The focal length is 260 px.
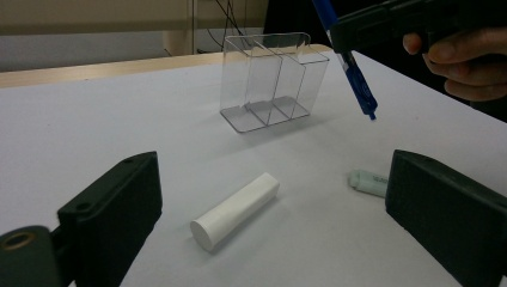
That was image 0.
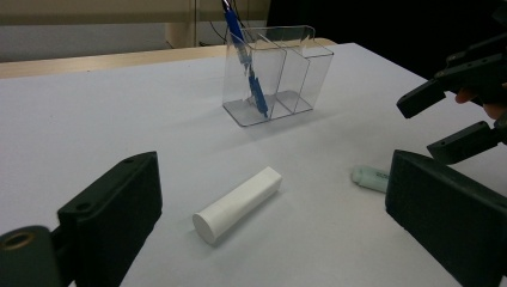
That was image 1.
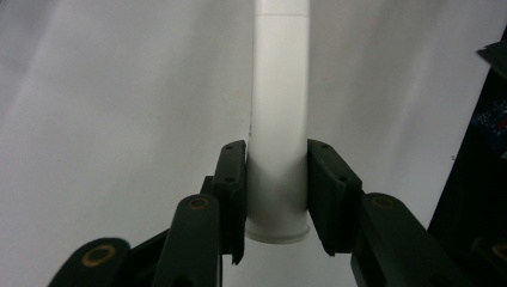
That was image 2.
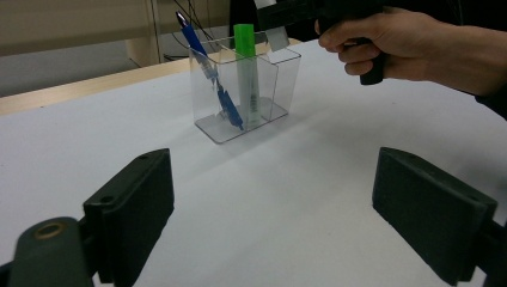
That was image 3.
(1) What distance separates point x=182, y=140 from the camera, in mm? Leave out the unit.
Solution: 312
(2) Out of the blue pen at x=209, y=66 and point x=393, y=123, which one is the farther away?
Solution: point x=393, y=123
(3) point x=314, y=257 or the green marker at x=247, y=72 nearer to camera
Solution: point x=314, y=257
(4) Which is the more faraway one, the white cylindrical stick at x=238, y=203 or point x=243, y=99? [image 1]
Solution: point x=243, y=99
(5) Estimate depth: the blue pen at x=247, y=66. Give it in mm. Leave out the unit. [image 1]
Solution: 283
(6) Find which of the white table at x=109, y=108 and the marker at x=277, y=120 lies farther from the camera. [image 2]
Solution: white table
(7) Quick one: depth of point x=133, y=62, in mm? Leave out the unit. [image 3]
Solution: 2053
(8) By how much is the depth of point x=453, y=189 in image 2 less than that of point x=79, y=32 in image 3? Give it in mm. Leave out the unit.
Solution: 1209
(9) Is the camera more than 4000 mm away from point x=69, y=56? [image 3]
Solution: Nope
